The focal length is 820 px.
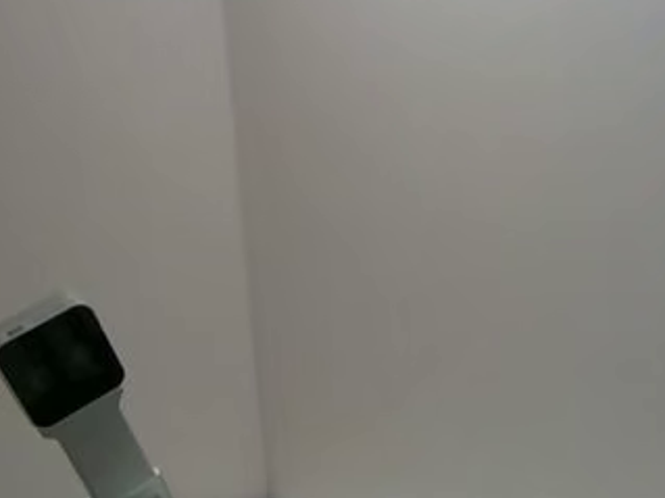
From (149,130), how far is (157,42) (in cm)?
9.6

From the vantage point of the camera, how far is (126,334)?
88.9 cm

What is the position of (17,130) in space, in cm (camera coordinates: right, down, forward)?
(-30.4, -11.4, 81.1)

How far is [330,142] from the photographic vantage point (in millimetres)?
861

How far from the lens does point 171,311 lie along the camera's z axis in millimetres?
925

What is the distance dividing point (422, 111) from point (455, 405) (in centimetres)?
27.5

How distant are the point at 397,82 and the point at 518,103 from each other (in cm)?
14.2

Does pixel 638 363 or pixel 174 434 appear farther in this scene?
pixel 174 434

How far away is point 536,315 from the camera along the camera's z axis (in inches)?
26.83

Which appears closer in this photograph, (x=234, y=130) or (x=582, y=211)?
(x=582, y=211)

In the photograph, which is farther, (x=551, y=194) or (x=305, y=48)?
(x=305, y=48)

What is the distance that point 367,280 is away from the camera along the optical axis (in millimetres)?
838

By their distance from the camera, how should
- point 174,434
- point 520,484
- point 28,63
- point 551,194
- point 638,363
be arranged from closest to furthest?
point 638,363 < point 551,194 < point 520,484 < point 28,63 < point 174,434

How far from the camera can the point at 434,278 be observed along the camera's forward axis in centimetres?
76.8

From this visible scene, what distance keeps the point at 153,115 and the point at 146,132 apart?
0.02 m

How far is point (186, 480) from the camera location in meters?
0.94

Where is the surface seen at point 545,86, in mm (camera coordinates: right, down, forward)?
(169, -129, 655)

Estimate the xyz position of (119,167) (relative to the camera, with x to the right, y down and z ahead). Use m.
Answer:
(-0.224, -0.085, 0.881)

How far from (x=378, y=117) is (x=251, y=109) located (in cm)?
21.1

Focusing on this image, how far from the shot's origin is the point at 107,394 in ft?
1.08

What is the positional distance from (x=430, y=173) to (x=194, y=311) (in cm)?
33.9

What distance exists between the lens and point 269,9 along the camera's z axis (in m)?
0.91

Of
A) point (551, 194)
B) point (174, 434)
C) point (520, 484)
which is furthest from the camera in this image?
point (174, 434)
